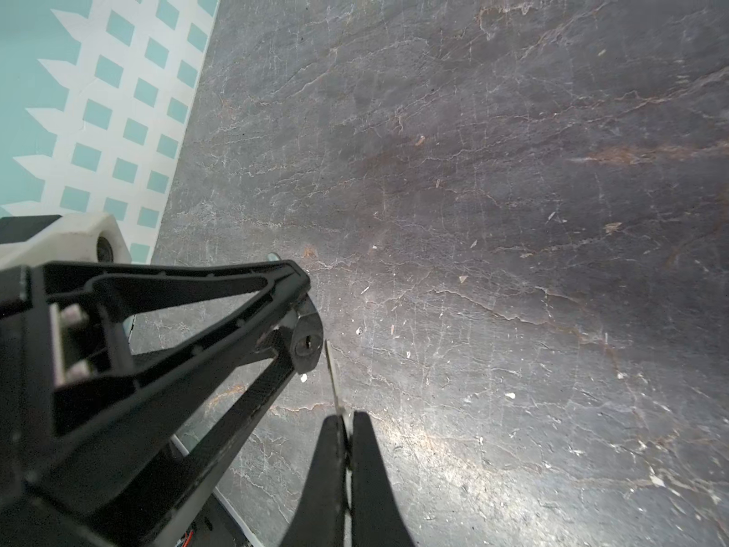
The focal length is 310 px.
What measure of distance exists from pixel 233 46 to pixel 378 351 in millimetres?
433

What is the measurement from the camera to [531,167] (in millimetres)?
211

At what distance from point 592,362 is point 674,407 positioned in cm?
3.6

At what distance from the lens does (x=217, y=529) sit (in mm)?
311

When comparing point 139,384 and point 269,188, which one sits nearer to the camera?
point 139,384

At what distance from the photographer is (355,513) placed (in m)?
0.062

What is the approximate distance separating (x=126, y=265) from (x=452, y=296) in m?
0.195

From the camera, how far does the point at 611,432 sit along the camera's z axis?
18.0 centimetres

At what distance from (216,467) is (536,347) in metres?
0.187

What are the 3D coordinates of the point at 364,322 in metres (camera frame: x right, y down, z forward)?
(-0.001, 0.039, 0.262)

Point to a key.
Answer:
(332, 373)

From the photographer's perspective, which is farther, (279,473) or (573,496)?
(279,473)

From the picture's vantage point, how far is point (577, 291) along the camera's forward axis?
0.193 meters

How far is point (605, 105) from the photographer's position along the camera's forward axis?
194mm

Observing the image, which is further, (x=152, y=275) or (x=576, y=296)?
(x=576, y=296)

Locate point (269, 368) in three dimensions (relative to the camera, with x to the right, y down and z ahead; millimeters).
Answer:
(-39, 36, 124)

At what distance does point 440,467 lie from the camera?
0.728 feet

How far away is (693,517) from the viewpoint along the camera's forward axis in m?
0.163
